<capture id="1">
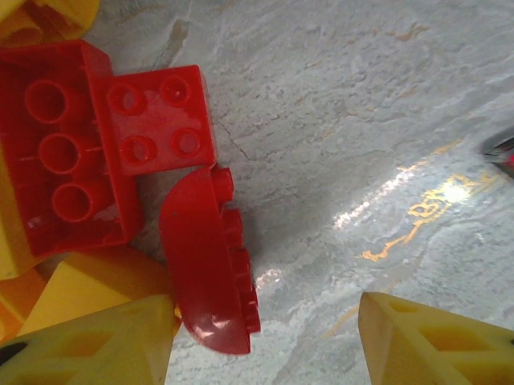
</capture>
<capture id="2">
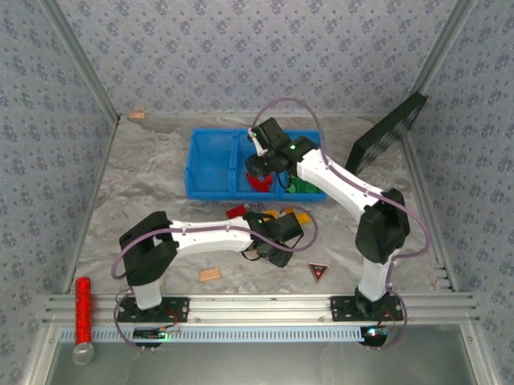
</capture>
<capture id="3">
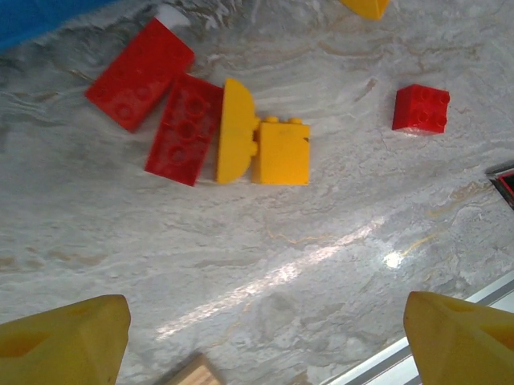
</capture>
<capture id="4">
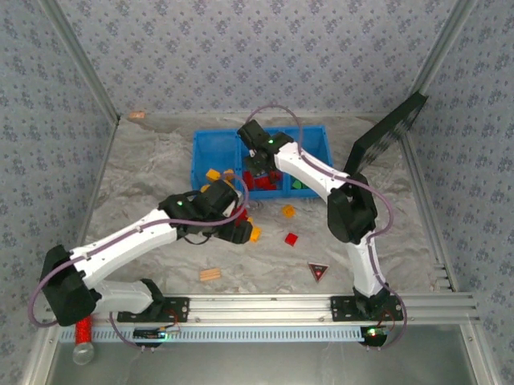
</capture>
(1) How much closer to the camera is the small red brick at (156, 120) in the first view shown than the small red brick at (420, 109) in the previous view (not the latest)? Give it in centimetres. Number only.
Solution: 12.8
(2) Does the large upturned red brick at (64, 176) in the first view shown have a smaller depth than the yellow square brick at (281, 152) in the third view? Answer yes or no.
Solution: yes
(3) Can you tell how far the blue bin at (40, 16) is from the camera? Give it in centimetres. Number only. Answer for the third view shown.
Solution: 16.1
